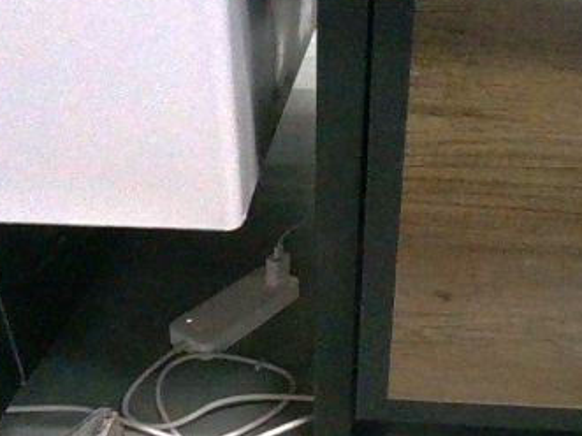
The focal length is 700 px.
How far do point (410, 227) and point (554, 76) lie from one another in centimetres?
16.6

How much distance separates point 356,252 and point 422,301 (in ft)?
0.268

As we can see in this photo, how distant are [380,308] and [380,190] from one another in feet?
0.387

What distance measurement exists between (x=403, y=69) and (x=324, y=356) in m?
0.285

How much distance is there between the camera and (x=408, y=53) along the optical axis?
0.539 m

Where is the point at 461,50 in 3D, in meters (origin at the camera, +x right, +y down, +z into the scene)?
(0.128, -0.125, 0.532)

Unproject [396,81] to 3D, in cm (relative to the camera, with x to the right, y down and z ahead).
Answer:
(8.2, -10.4, 54.8)

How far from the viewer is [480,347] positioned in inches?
25.39

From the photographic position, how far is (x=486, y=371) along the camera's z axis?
0.657 metres

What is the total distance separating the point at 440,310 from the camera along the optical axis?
633mm

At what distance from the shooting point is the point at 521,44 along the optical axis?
525 millimetres

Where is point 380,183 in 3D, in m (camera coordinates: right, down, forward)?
(0.075, -0.028, 0.586)

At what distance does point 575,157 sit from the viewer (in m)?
0.552

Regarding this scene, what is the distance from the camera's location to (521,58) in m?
0.529

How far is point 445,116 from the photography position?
21.85 inches

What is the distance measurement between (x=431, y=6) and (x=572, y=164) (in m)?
0.168

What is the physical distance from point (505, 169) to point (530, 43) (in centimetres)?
10.0

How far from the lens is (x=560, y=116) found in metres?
0.541
